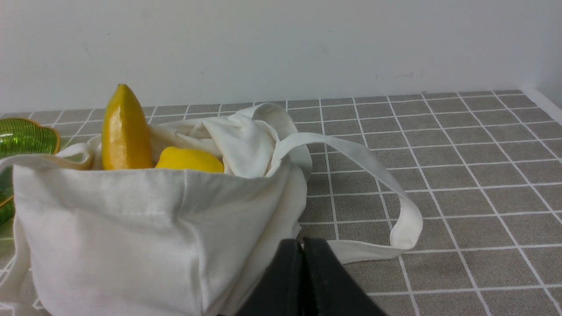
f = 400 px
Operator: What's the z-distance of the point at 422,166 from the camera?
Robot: 44.5 centimeters
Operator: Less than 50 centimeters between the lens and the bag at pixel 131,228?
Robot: Yep
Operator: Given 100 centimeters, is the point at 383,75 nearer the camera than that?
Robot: Yep
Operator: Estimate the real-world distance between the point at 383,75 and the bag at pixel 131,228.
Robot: 43.4 centimeters
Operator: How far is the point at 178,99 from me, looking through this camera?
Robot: 61.0 centimeters
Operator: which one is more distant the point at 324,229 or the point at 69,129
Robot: The point at 69,129
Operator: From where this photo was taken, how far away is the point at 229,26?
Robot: 53.7 centimeters
